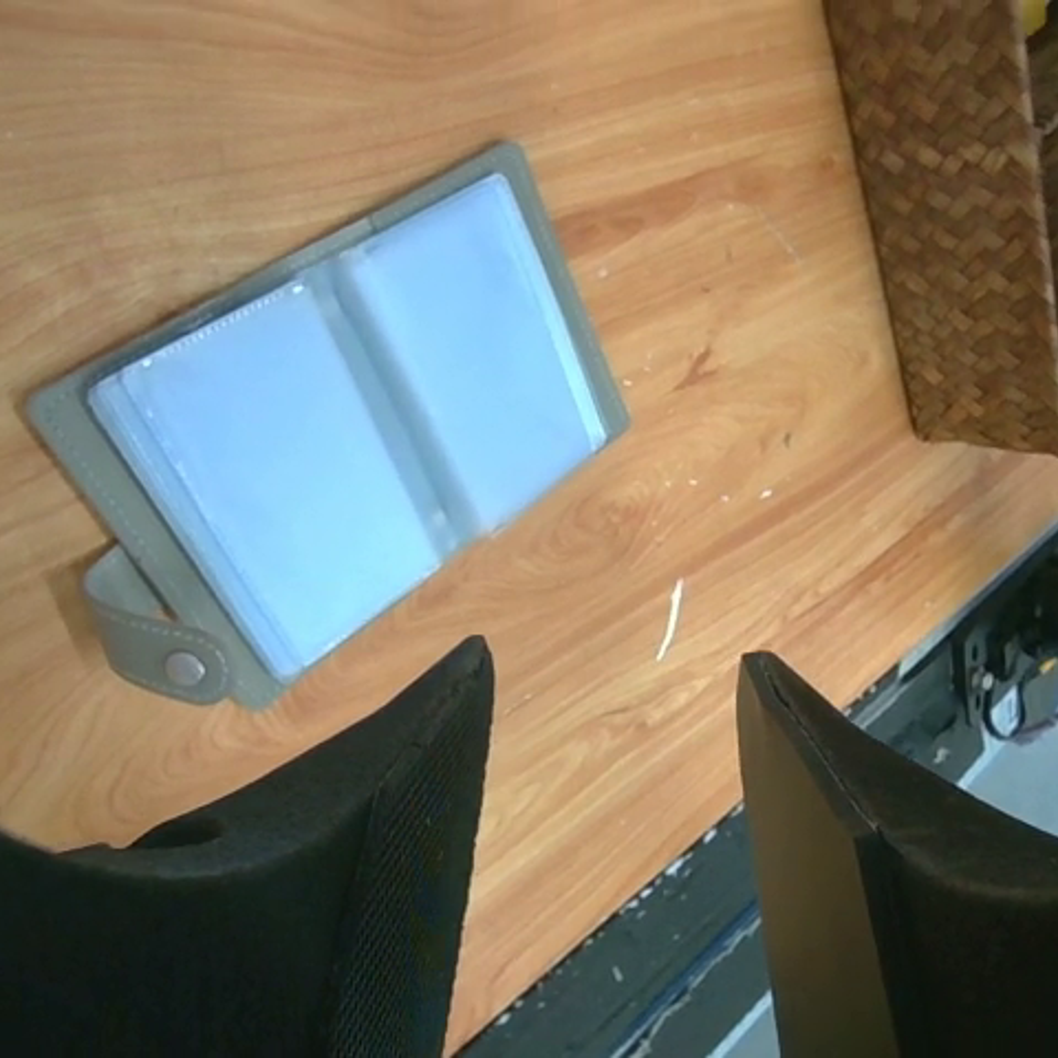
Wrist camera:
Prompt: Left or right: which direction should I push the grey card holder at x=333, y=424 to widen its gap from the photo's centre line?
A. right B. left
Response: B

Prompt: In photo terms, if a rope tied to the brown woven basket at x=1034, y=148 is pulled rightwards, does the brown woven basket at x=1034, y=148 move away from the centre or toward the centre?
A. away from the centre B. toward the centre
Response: A

